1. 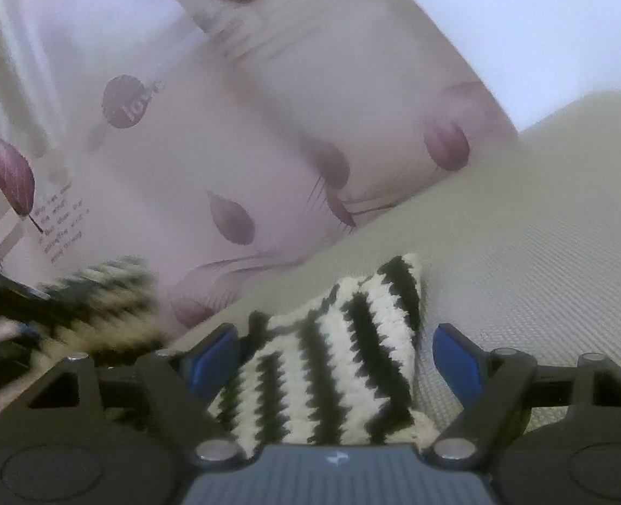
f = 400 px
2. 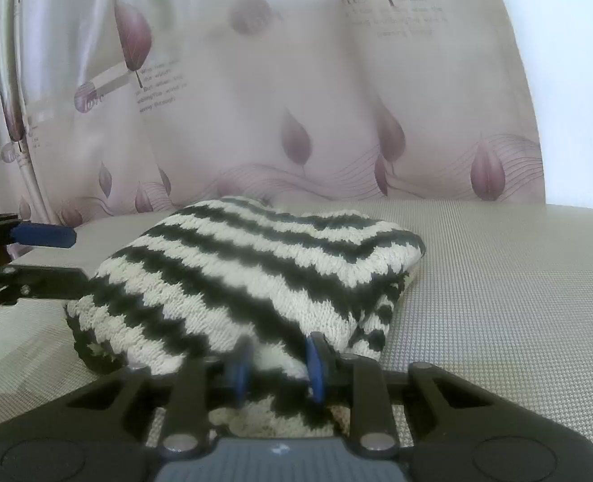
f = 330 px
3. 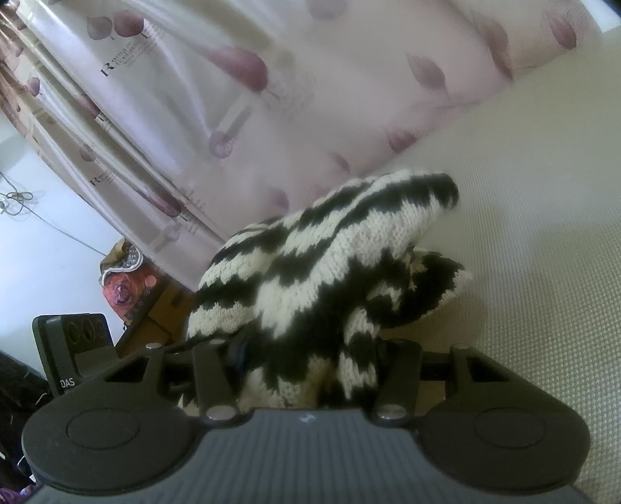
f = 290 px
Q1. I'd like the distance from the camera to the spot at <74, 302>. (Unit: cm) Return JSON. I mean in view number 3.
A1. {"estimate_cm": 121.6}

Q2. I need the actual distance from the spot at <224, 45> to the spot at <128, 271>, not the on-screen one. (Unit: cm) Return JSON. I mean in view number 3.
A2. {"estimate_cm": 103.9}

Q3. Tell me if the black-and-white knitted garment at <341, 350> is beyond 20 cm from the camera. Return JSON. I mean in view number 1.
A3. {"estimate": true}

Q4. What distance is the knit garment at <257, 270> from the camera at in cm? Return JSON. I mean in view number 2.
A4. {"estimate_cm": 17.9}

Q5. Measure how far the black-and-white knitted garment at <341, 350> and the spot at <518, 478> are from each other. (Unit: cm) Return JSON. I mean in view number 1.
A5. {"estimate_cm": 21.5}

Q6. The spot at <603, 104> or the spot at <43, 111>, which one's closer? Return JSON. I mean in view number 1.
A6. {"estimate": "spot at <603, 104>"}

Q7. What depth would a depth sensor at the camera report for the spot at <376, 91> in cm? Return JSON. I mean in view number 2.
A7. {"estimate_cm": 40.9}

